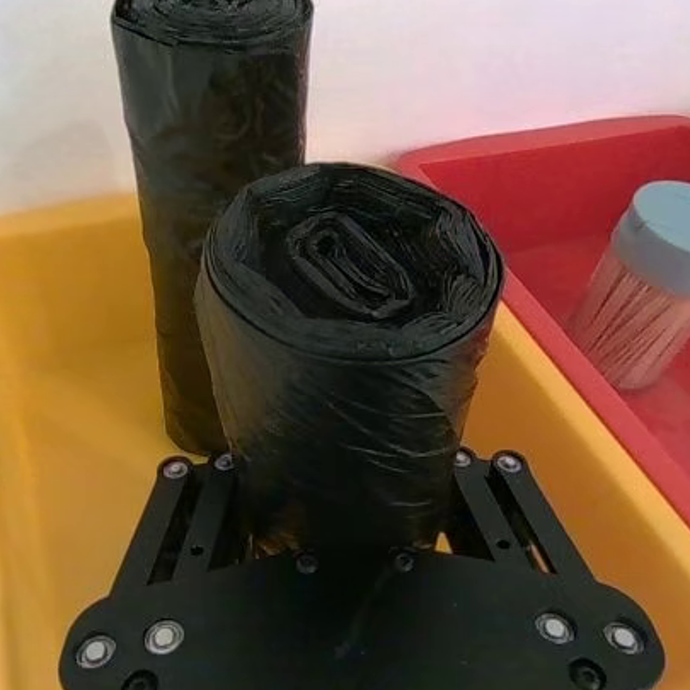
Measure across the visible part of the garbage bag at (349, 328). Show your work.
Actual size ≈ 6.9 cm
Edge pixels: (349, 164), (349, 546)
Apparent size = 546 − 164 = 382 px
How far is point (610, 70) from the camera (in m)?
0.320
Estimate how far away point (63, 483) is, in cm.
25.6
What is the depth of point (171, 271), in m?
0.201
